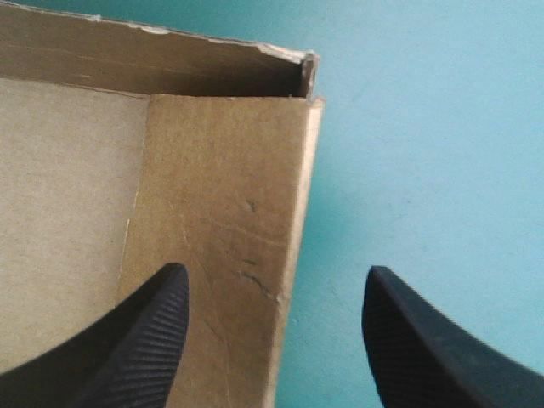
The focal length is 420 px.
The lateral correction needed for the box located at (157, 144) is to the left.
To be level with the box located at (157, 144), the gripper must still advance 0.098 metres.
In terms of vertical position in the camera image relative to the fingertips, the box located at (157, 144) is further up.
